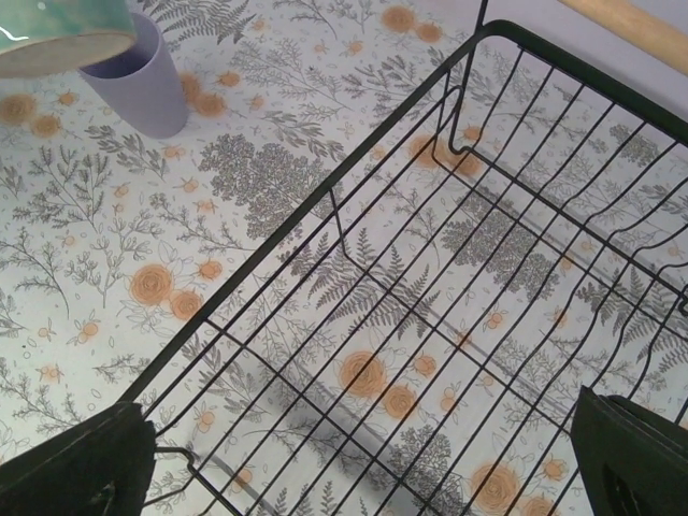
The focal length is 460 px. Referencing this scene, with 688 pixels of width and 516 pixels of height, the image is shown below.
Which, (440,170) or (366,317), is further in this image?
(440,170)

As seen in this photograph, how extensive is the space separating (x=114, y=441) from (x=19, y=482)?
2.0 centimetres

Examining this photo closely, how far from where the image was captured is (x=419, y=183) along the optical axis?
0.47 meters

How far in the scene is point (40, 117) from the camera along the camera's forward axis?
504 mm

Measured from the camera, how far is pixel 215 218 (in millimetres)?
464

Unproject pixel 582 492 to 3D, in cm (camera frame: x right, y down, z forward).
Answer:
(20.1, 19.8, 37.7)

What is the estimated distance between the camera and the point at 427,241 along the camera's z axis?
1.486 feet

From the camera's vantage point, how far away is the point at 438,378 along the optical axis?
16.15 inches

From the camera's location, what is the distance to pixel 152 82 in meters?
0.41

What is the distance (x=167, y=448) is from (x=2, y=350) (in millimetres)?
193

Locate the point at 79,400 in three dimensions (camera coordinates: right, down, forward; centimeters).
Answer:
(-23.1, 12.5, 40.9)

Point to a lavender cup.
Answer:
(137, 70)

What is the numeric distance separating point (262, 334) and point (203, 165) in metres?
0.19

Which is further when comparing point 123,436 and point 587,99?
point 587,99

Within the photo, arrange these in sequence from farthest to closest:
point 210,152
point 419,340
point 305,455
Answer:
point 210,152
point 419,340
point 305,455

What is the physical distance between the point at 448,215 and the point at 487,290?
0.09m

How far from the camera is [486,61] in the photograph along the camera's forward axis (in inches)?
20.60

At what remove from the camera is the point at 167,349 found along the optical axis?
274mm
